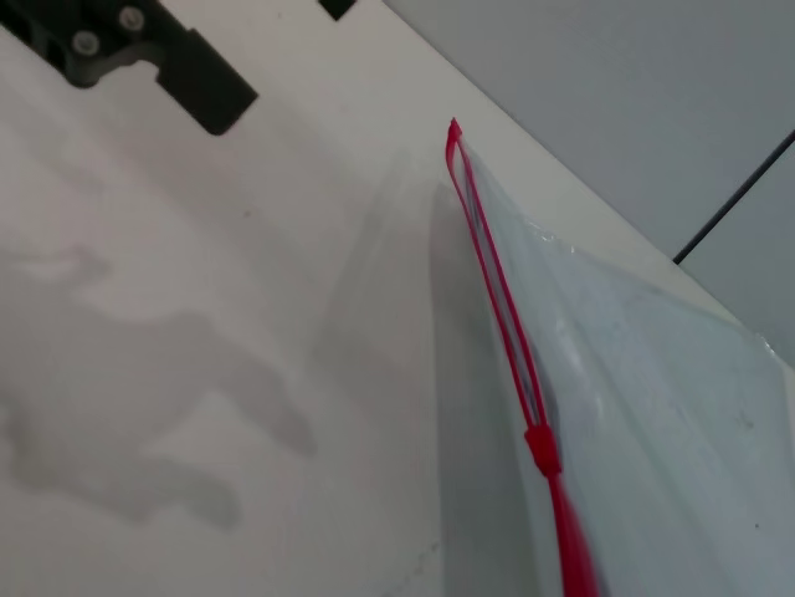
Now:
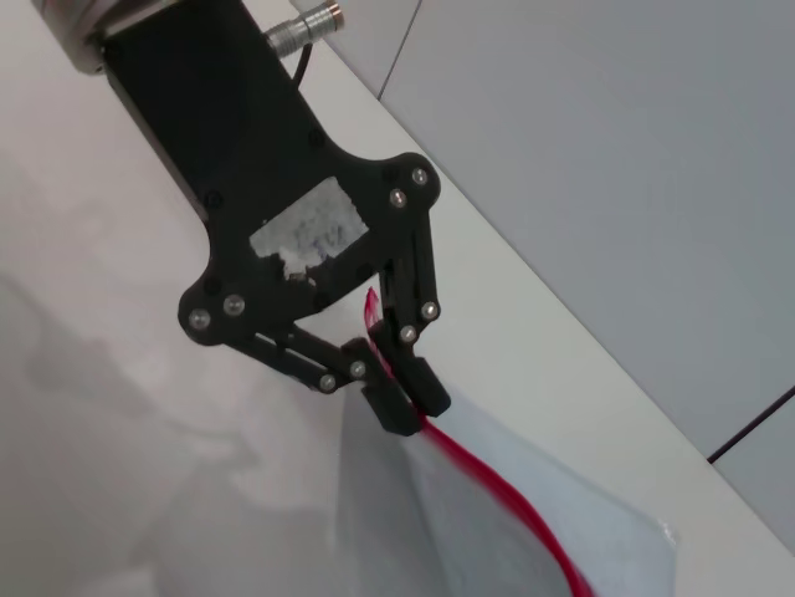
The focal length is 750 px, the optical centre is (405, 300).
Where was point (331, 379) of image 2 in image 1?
moved
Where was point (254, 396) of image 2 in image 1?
[130, 234]
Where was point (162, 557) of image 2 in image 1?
[19, 428]
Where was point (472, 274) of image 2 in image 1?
[397, 87]
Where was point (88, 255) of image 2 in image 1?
out of view
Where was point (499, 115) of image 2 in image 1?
out of view
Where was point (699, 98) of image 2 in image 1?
out of view
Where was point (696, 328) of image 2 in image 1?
[658, 115]
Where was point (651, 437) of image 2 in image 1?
[615, 248]
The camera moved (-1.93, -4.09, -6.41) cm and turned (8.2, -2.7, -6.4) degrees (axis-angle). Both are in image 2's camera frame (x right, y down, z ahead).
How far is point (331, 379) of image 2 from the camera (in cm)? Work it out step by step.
In image 1: it moved, so can't triangulate
Depth ≈ 22.7 cm
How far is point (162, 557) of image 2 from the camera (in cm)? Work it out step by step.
In image 1: (19, 428)
Lens distortion: small
Corrected for the turn = (19, 428) rotated by (-8.2, 2.7, 6.4) degrees = (34, 494)
Parallax in x = 34 − 162 = -128 px
Pixels from centre = 34 − 405 = -371 px
Depth = (focal length × move right − pixels from centre × move ahead) / parallax = (750 × (-1.93) − (-371) × (-6.41)) / (-128) = (-1447.5 − 2378.11) / (-128) = -3825.61 / (-128) = 29.9 cm
